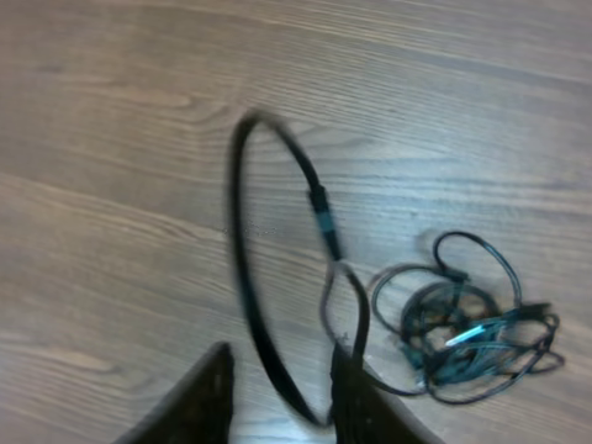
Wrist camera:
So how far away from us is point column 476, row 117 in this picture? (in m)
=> Approximately 0.380m.
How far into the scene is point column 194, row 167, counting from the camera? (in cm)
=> 40.2cm.
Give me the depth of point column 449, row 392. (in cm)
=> Somewhere near 38.0cm.
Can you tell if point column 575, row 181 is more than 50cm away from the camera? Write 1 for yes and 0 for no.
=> 0
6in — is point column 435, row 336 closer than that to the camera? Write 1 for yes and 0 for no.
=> 0
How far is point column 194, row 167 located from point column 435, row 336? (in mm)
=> Just about 287mm.
